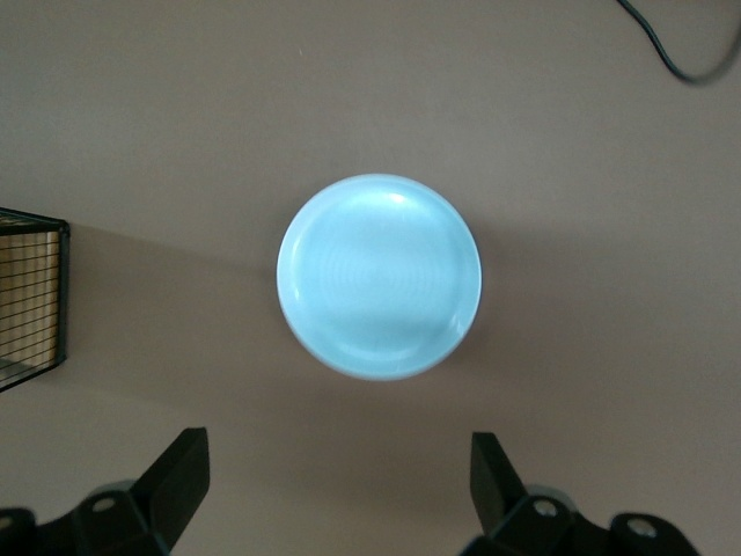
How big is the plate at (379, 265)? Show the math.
Physical span ≈ 18.9 cm
Edges: (379, 174), (379, 379)
Apparent span = 379 - 174 = 205 px
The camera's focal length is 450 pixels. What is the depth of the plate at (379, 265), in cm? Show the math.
Depth = focal length · physical span / apparent span = 450 · 18.9 / 205 = 41.5 cm
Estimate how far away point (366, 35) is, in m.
0.380
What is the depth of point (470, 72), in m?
0.374
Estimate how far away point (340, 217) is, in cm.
40.7
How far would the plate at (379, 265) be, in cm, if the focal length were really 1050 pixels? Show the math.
Depth = focal length · physical span / apparent span = 1050 · 18.9 / 205 = 96.8 cm
